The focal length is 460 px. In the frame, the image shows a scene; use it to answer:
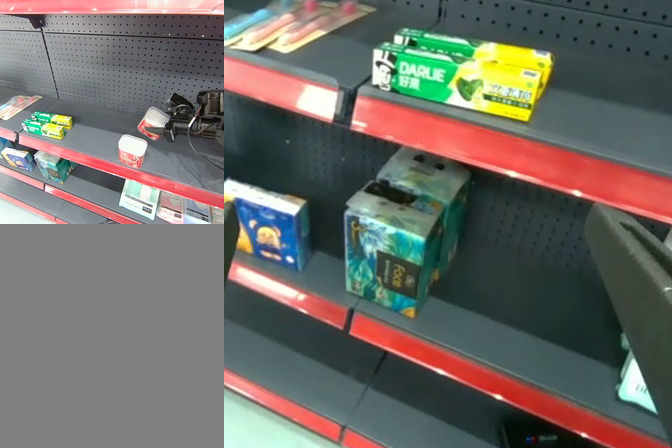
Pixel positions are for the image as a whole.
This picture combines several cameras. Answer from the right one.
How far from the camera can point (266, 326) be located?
1.083m

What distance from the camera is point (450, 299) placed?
0.820m

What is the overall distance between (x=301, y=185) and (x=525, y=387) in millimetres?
610

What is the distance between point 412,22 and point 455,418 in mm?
815

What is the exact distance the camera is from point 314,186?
97.6cm

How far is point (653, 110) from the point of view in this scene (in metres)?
0.568

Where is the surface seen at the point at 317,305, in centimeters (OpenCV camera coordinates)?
(-22.3, 14.1, 76.1)

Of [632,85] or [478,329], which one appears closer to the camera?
[632,85]

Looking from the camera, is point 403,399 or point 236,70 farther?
point 403,399

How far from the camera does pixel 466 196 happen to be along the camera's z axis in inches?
32.08

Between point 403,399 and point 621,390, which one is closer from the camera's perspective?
point 621,390

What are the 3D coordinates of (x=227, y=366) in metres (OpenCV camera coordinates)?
(-0.501, 0.327, 0.971)

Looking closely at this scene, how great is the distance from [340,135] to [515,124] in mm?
504

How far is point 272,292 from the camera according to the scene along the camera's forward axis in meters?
0.770

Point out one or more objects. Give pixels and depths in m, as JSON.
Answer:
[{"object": "teal box", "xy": [396, 271], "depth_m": 0.709}]

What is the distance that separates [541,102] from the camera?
54.7 cm

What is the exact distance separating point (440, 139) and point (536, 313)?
0.448 m

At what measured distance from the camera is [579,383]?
73.7 cm
